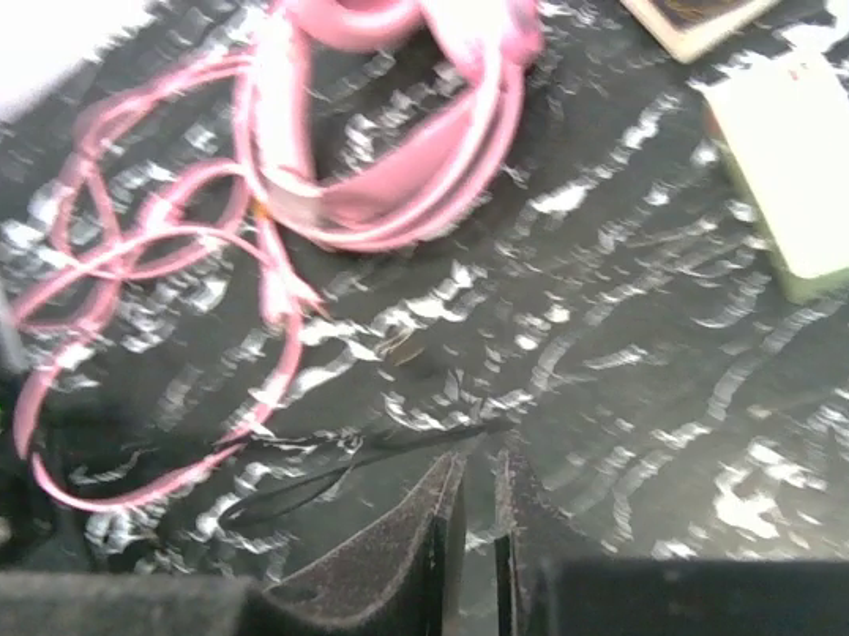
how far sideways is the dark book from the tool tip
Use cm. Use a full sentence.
The lateral move that lines the hand up with the dark book is 10.7 centimetres to the right.

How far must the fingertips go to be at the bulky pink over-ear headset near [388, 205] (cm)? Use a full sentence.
Measured at the fingertips, my distance to the bulky pink over-ear headset near [388, 205] is 27.3 centimetres.

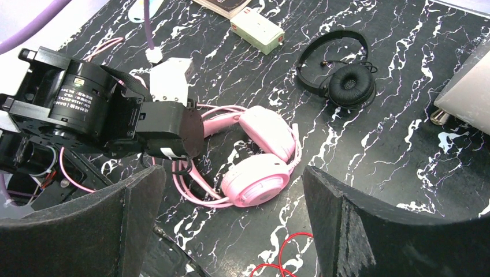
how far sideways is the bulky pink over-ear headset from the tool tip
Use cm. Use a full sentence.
The lateral move that lines the hand up with the bulky pink over-ear headset is 2.4 centimetres to the right.

